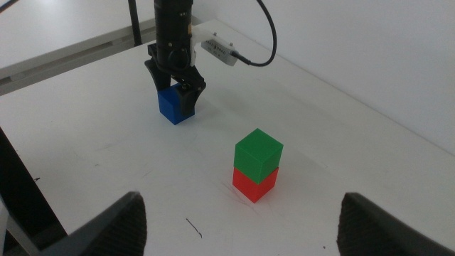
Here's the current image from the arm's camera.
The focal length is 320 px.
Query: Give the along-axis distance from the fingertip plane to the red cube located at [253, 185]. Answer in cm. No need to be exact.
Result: Around 33 cm to go.
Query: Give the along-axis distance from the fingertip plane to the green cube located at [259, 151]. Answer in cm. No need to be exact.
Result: Around 32 cm to go.
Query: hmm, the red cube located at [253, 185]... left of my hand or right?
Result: Confirmed: right.
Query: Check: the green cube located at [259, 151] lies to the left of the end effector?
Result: No.
